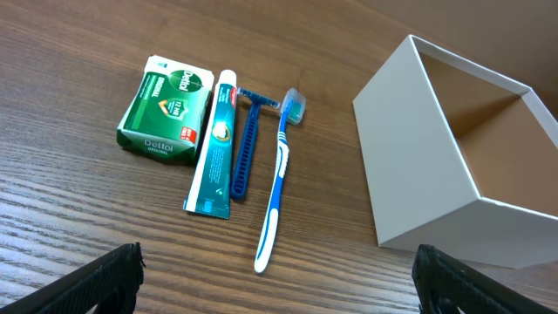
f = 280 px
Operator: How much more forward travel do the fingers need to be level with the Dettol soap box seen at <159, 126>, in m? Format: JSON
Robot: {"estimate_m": 0.123}
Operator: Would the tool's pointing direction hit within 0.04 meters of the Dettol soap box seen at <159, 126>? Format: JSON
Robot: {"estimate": false}
